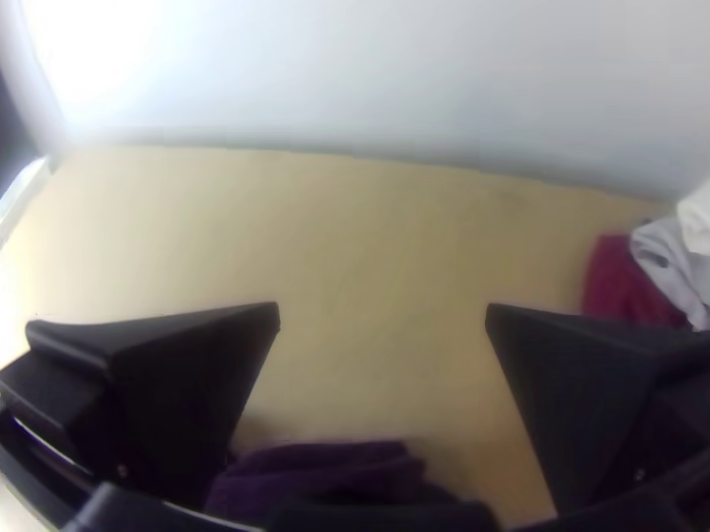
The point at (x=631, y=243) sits 21.7 cm from the camera.
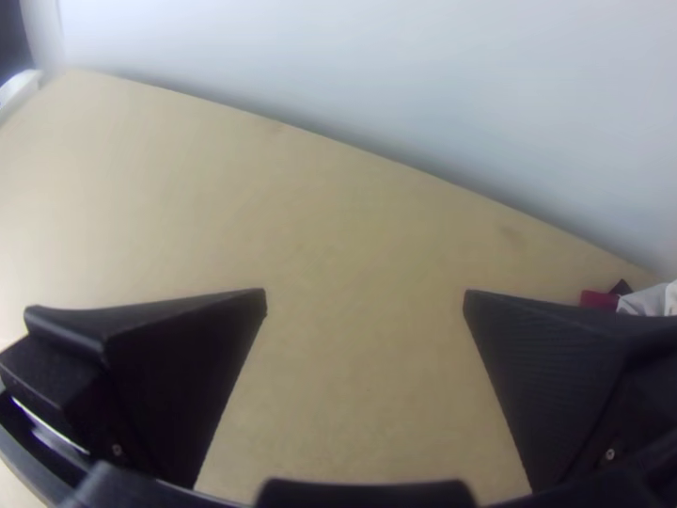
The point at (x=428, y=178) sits 34.4 cm from the camera.
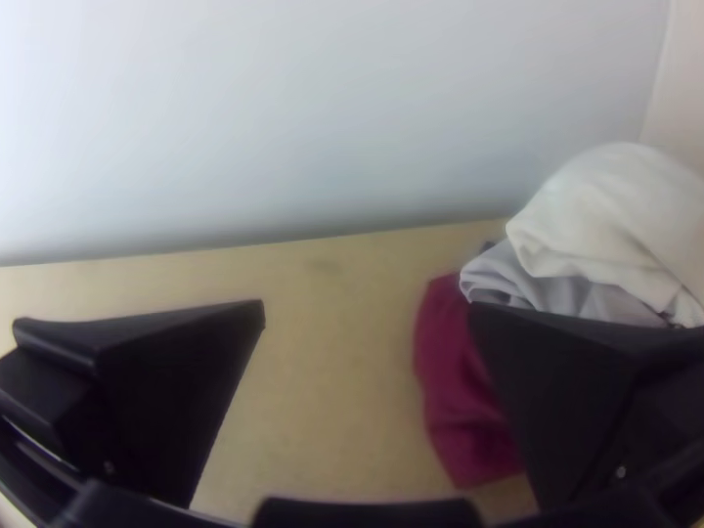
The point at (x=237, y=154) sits 40.0 cm from the camera.
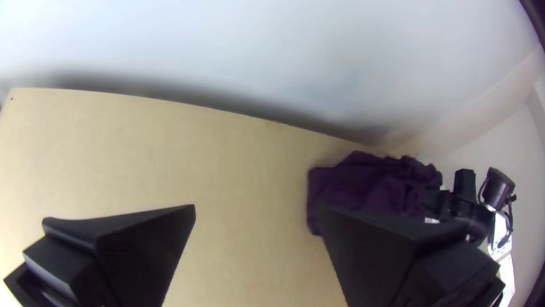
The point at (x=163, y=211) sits 7.5 cm from the camera.
